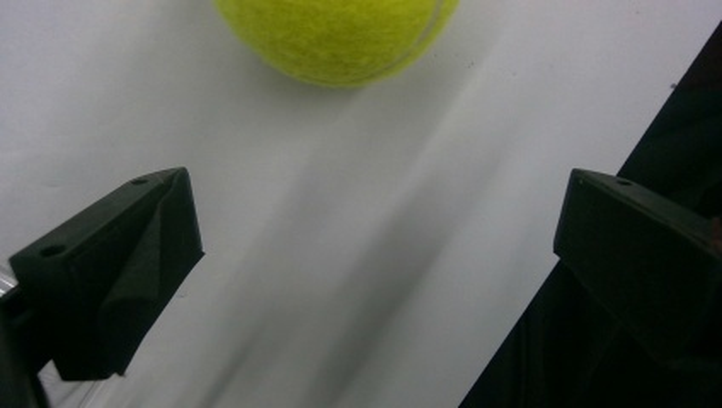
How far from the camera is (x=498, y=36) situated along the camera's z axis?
0.428ft

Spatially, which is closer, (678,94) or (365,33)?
(365,33)

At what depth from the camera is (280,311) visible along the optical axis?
135 mm

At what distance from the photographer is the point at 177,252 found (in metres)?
0.080

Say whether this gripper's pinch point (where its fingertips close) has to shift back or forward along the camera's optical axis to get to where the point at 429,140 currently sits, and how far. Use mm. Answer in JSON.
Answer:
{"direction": "forward", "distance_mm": 25}

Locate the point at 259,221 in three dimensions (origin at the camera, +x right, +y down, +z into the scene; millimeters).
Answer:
(-36, 6, 131)

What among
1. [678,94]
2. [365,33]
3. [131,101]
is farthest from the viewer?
[678,94]

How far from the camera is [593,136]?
0.452 feet

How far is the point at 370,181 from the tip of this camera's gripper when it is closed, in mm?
25

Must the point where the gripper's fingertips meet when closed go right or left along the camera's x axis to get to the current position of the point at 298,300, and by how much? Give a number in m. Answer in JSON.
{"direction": "left", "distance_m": 0.028}

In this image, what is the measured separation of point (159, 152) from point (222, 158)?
0.069 ft

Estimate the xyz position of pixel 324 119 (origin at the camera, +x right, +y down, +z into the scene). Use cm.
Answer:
(-1.3, -3.0, 12.9)

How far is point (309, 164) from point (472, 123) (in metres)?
0.061

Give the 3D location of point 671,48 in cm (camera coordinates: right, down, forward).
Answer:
(11.5, -5.8, 13.6)

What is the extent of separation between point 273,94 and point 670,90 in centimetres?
14.7

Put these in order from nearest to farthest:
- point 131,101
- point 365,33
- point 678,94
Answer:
1. point 365,33
2. point 131,101
3. point 678,94

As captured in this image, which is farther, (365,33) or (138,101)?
(138,101)

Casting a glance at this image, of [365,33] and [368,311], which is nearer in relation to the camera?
[365,33]

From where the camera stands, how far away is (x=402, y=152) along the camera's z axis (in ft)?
0.435

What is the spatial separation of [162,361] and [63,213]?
0.062 meters

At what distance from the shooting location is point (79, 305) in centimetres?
5.4

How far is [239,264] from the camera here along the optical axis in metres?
0.132

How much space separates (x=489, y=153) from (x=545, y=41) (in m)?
0.045

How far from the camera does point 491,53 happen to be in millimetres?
131

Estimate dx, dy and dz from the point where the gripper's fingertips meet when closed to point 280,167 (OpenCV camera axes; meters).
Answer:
(-0.033, -0.008, 0.022)

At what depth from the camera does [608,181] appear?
0.268 feet

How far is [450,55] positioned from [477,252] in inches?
2.85
